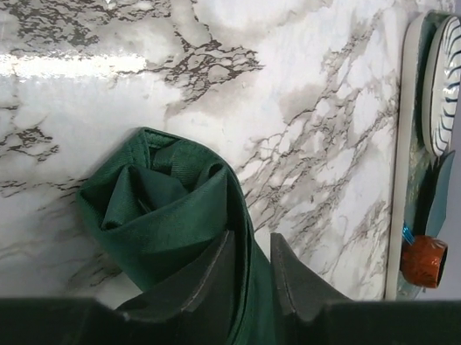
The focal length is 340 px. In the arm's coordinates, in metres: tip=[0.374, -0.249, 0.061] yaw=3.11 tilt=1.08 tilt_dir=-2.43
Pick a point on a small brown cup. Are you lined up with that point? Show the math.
Small brown cup: at (422, 260)
Going straight down, the gripper lands at: (228, 234)
Offset right in the picture ≈ 0.405 m
Offset up in the picture ≈ -0.156 m
Picture right, in the arm's axes = (cos(yaw), sin(yaw)) = (cos(3.11), sin(3.11)) = (-1.000, 0.032)
Picture up, in the arm's axes = (-sin(yaw), cos(yaw)) = (-0.032, -1.000)
Move = offset right × picture right + offset up × picture up = 0.405 × (-1.000, 0.032) + (-0.156) × (-0.032, -1.000) = (-0.400, 0.169) m
New position = tip + move = (0.374, -0.249) + (-0.400, 0.169) = (-0.026, -0.080) m
Length of the move = √((-0.400)² + 0.169²) = 0.434 m
Lined up (within 0.02 m)? 0.434 ≥ 0.02, so no
